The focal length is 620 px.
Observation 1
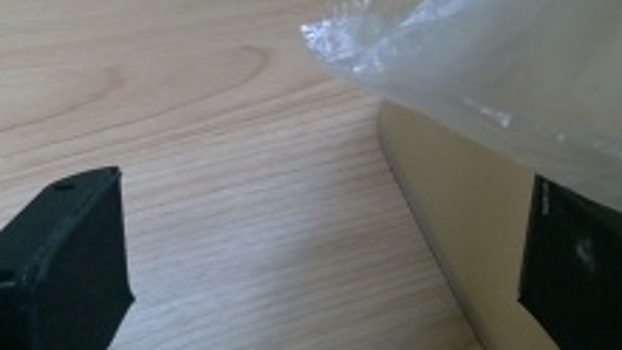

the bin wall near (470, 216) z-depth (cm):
12.9
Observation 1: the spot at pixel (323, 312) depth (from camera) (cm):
13.8
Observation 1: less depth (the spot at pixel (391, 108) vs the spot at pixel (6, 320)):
spot at pixel (6, 320)
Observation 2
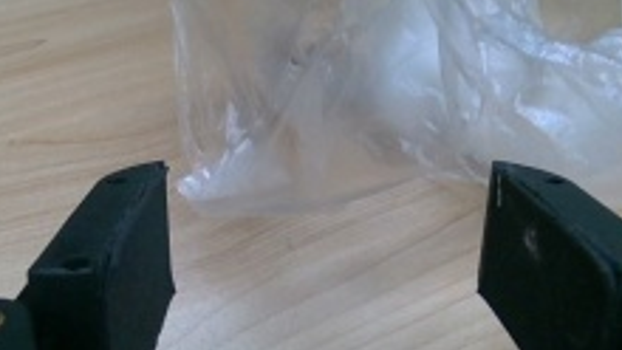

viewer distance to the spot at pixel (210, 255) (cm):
21.9
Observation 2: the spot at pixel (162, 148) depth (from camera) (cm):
24.5
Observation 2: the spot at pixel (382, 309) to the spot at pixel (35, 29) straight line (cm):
20.5
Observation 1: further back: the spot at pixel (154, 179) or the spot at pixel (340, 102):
spot at pixel (340, 102)
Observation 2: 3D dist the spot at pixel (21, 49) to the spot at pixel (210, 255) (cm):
14.1
